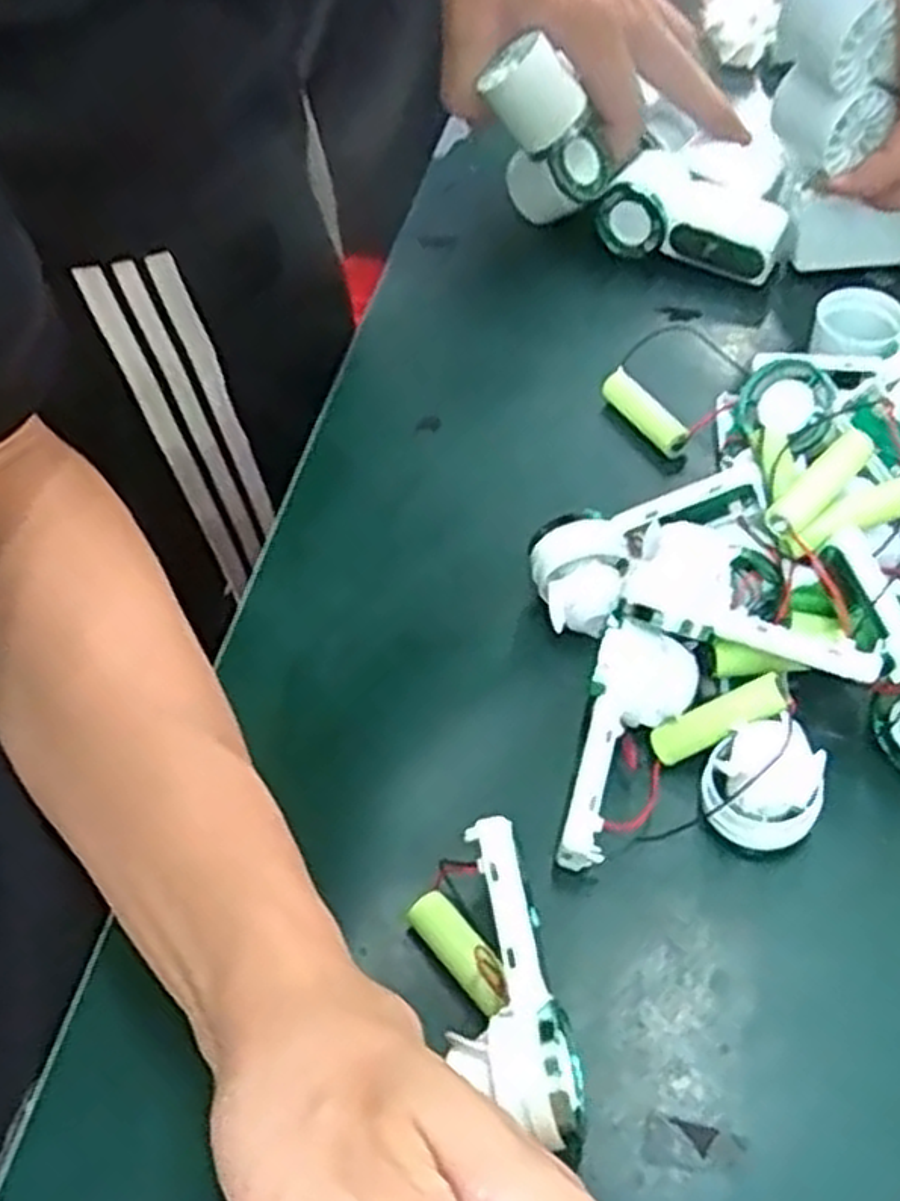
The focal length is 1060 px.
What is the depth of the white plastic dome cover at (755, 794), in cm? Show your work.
Opposite edges: (762, 720), (762, 857)
True size ≈ 4.7 cm
Apparent size = 857 - 720 = 137 px
Depth = focal length · true size / apparent size = 1060 · 4.7 / 137 = 36.4 cm
